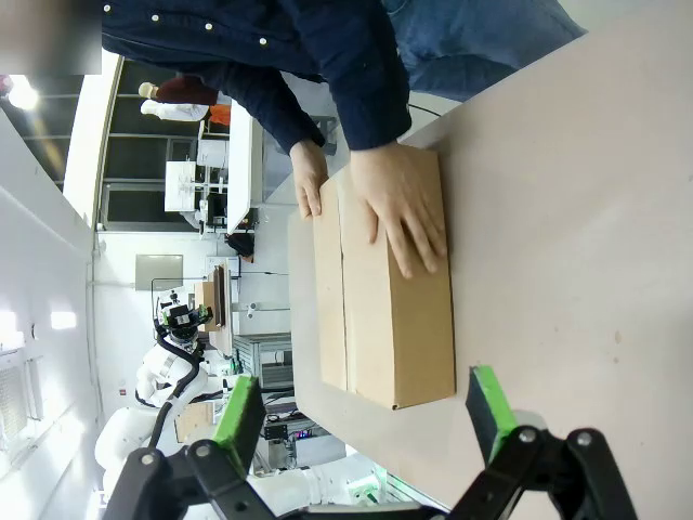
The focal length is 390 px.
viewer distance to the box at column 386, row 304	49.7 cm.
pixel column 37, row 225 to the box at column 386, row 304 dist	399.5 cm.
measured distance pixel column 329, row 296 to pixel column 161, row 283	557.5 cm.
